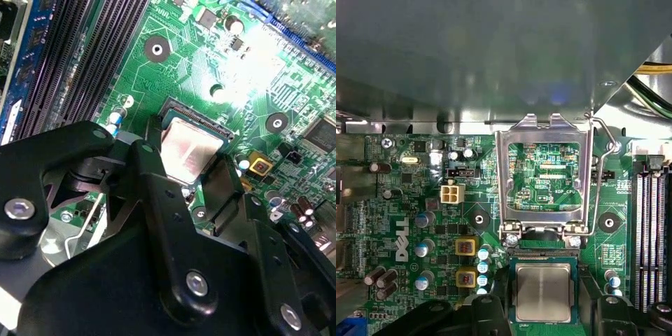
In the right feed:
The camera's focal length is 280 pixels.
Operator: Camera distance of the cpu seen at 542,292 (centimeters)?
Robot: 15.0 centimeters
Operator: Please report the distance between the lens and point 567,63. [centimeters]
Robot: 7.5 centimeters
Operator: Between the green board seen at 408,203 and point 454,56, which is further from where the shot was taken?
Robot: the green board seen at 408,203
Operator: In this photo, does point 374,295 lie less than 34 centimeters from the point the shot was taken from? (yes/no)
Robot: yes
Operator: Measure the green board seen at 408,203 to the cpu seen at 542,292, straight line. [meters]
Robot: 0.093 meters
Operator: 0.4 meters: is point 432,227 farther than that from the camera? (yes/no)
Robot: no
